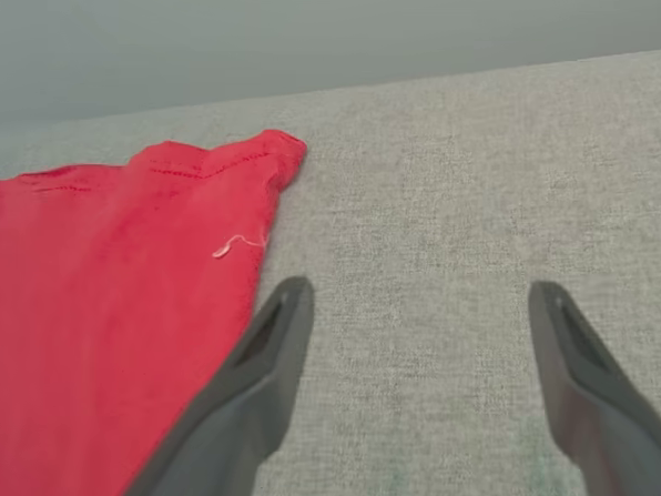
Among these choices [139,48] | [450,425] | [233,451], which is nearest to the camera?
[233,451]

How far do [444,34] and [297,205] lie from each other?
29.4 centimetres

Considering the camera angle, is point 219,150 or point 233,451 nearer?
point 233,451

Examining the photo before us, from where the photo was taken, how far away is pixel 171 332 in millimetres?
238

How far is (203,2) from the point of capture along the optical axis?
1.672ft

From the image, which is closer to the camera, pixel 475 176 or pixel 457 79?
pixel 475 176

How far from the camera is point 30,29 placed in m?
0.59

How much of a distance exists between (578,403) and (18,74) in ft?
2.42

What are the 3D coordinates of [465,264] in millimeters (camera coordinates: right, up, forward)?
(55, -7, 215)

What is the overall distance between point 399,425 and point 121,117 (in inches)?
11.51

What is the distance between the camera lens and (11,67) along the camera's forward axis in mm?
656

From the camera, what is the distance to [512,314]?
0.642 feet

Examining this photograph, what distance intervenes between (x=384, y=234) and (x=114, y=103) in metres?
0.54

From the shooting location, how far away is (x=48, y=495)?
21.3cm

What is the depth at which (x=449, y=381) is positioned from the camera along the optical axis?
0.622ft

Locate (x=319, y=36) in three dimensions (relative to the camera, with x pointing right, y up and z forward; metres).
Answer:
(-0.009, 0.197, 0.509)

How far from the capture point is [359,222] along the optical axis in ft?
0.80

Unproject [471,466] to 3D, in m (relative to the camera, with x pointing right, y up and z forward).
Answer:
(0.046, -0.071, 0.171)

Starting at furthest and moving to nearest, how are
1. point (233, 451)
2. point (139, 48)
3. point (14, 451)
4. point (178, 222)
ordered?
point (139, 48)
point (178, 222)
point (14, 451)
point (233, 451)

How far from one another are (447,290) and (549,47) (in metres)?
0.35

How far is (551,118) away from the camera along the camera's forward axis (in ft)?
0.83

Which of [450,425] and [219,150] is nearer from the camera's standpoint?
[450,425]
